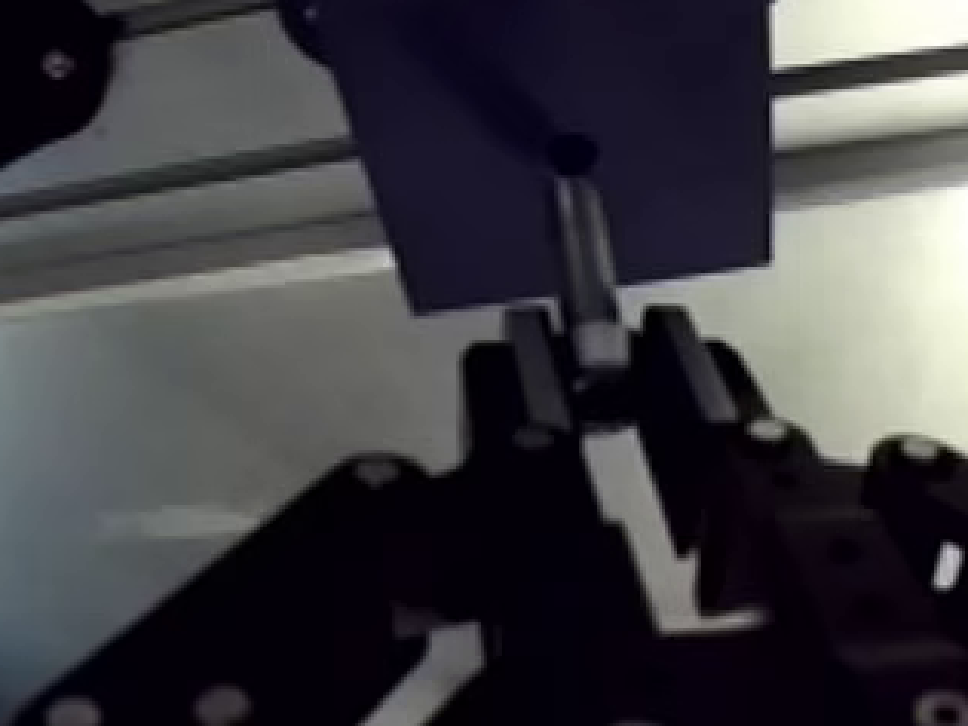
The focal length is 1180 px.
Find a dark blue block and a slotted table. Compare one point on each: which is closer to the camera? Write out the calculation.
Dark blue block: at (543, 35), depth ≈ 19.2 cm
Slotted table: at (173, 451), depth ≈ 38.8 cm
Comparison: 19.2 < 38.8
Answer: dark blue block
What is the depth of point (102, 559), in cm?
44.3
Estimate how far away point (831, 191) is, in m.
0.295
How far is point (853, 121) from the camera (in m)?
0.289
